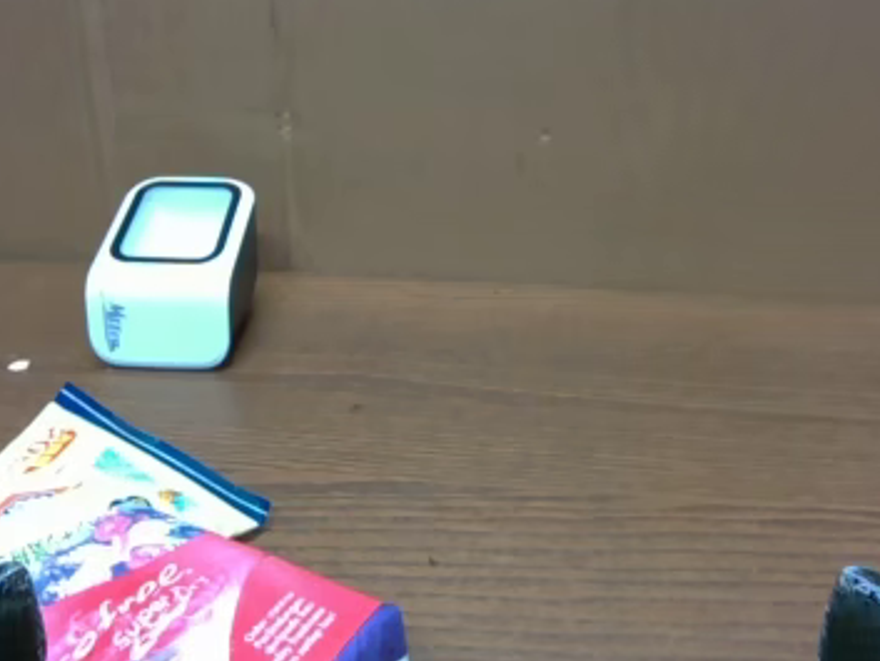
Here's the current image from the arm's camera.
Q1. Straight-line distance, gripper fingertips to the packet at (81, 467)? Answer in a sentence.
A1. The packet at (81, 467) lies roughly 298 mm from the fingertips.

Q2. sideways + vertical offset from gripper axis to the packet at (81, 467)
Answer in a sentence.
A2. The sideways and vertical offset from the gripper's axis to the packet at (81, 467) is 152 mm left and 135 mm down.

